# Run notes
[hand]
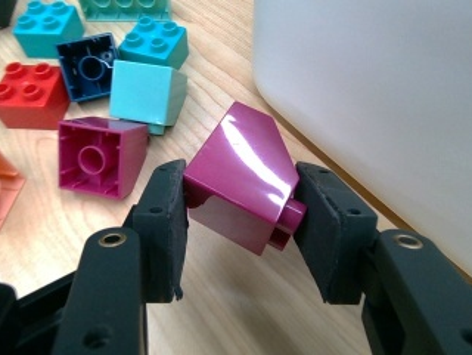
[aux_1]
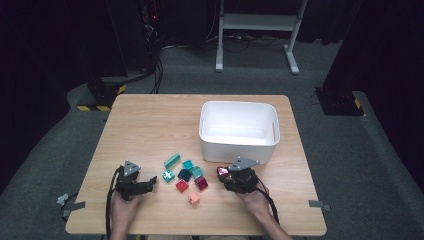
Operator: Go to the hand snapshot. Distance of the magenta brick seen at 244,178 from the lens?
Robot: 0.093 m
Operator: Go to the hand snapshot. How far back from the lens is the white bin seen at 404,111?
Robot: 0.108 m
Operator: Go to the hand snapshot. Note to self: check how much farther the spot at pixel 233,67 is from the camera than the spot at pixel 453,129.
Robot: 0.106 m
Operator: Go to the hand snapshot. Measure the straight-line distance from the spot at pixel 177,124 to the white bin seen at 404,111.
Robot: 0.113 m
